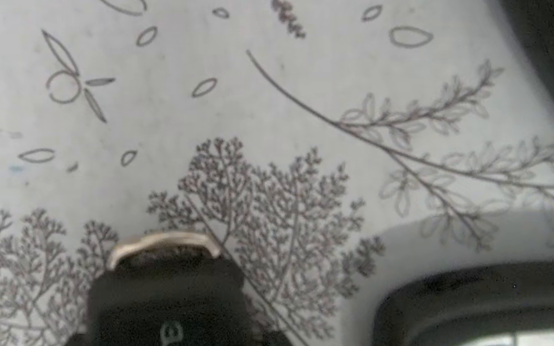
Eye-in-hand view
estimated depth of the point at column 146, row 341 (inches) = 3
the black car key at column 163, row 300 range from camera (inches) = 3
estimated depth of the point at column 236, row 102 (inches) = 4
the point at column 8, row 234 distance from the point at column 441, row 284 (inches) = 4
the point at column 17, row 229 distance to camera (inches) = 3
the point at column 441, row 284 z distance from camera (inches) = 4
